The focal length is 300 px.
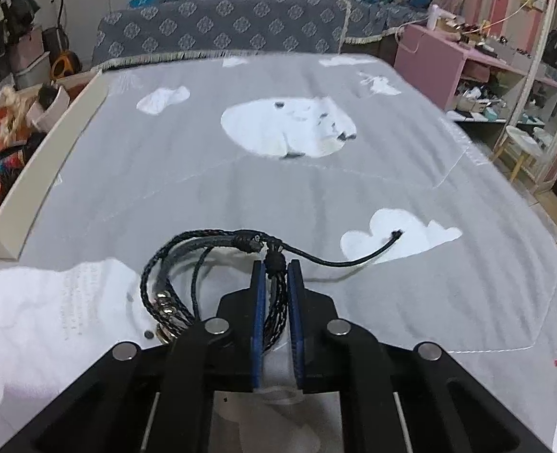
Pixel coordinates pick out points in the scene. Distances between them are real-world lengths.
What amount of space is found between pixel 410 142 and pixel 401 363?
21.1cm

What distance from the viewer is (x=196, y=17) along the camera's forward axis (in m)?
1.095

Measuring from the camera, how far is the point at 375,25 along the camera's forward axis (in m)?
1.311

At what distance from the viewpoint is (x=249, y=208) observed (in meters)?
0.178

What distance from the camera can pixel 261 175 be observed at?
0.197 m

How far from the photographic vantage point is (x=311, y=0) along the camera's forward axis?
1164 mm

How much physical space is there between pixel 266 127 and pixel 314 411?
0.676 feet

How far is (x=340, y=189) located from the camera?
190 millimetres

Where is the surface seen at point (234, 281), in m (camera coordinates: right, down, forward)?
(-0.021, 0.027, 0.144)

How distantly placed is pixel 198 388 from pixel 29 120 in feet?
0.977

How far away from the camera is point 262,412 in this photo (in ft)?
0.348

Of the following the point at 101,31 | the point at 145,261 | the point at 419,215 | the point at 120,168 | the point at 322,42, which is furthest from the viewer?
the point at 322,42

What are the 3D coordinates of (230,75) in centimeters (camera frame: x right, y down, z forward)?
(-5.6, -17.4, 30.9)

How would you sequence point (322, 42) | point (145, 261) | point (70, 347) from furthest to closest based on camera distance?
point (322, 42) → point (145, 261) → point (70, 347)

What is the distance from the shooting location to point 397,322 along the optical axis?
133 mm

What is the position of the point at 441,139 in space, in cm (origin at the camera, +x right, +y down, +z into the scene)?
(14.8, -7.5, 23.0)

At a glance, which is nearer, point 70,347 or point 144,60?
point 70,347

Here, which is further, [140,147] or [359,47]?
[359,47]

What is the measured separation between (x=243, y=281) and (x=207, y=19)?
142.7 cm

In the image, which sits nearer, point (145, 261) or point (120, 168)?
point (145, 261)

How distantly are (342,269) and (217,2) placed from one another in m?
1.429

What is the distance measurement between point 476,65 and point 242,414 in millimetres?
1809

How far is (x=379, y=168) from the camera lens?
20.4 centimetres
